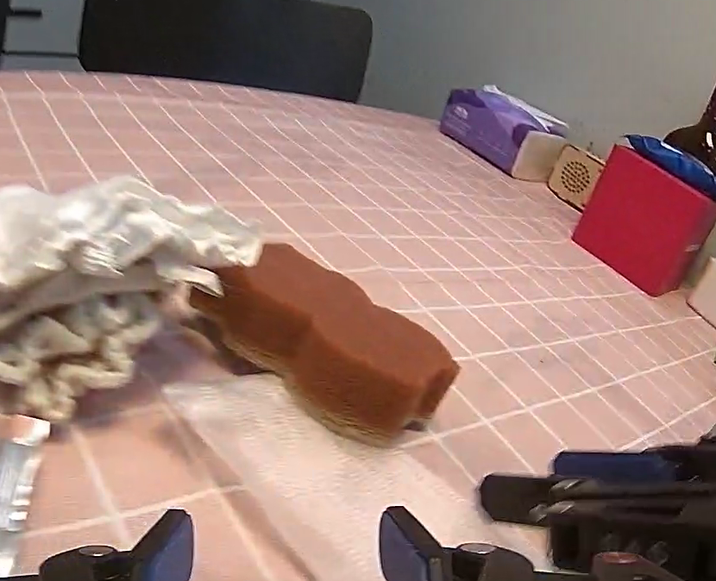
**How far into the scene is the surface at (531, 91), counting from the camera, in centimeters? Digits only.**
92.1

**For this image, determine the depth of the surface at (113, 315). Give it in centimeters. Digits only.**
21.7

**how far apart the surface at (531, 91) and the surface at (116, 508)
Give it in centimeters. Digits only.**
88.5

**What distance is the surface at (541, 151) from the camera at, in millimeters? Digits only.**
826

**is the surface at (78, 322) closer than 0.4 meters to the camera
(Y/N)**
Y

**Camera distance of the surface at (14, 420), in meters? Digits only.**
0.184

